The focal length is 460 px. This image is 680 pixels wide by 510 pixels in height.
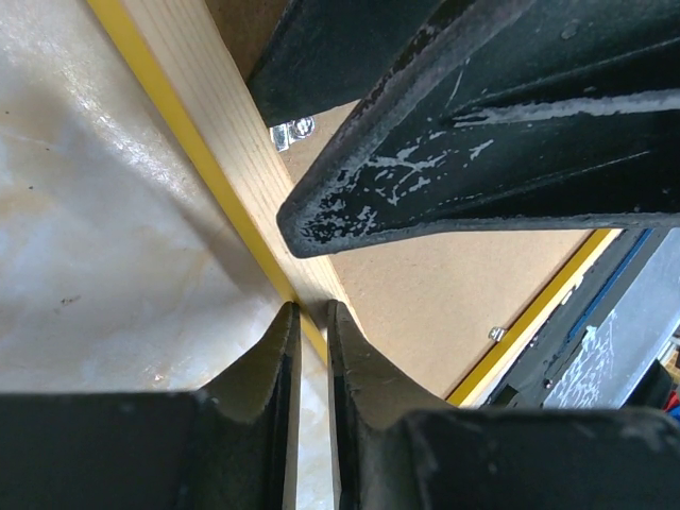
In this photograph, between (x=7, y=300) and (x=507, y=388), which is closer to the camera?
(x=7, y=300)

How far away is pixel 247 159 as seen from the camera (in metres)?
0.11

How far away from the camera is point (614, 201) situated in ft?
0.26

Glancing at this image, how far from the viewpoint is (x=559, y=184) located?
0.08m

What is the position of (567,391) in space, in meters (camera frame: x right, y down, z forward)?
(0.236, 0.142, 0.489)

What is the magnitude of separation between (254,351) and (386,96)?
6.2 cm

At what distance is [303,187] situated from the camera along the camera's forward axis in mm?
74

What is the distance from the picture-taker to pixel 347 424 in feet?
0.27

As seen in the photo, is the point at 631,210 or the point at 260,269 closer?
the point at 631,210

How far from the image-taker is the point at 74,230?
0.10m

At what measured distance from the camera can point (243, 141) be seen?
10.8cm

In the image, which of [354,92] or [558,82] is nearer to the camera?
[558,82]

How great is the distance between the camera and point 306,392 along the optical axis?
0.645 ft

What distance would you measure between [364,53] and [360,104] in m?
0.04

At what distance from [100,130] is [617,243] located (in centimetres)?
41.6

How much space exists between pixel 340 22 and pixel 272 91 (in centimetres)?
2.2

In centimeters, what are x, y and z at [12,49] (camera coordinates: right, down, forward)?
(-6.3, -4.0, 8.4)

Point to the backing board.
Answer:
(420, 288)
